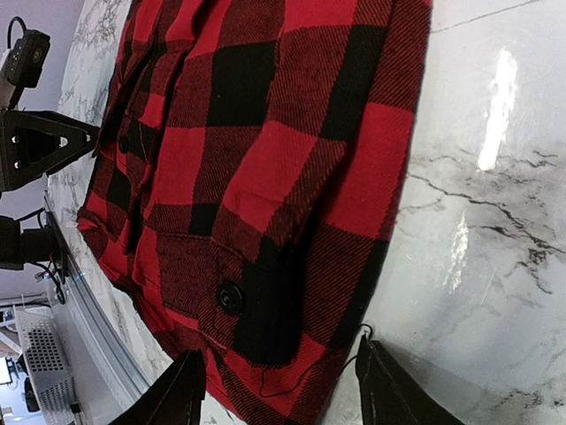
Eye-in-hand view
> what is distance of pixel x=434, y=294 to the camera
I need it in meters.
0.082 meters
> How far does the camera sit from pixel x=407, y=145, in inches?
3.3 inches
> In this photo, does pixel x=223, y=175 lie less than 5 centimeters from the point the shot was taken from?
No
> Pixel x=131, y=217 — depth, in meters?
0.193 meters
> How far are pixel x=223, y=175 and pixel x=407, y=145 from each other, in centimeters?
7.3 centimeters
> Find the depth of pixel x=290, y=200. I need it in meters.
0.086 meters
